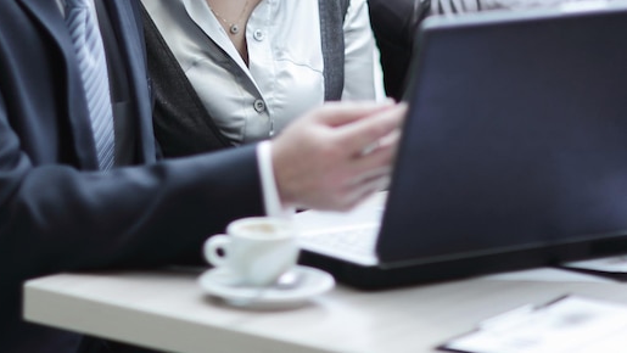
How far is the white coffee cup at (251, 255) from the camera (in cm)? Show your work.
Edge pixels: (203, 251), (298, 251)
True size ≈ 9.0 cm
Apparent size = 298 − 203 = 95 px
Focal length ≈ 3100 px
Distance from the camera = focal length × true size ÷ apparent size = 3100 × 9.0 ÷ 95 = 293.7 cm
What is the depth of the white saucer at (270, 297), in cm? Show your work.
Edge pixels: (200, 289), (334, 287)
True size ≈ 12.6 cm
Apparent size = √((334 − 200)² + (289 − 287)²) = 134 px
Distance from the camera = focal length × true size ÷ apparent size = 3100 × 12.6 ÷ 134 = 291.5 cm
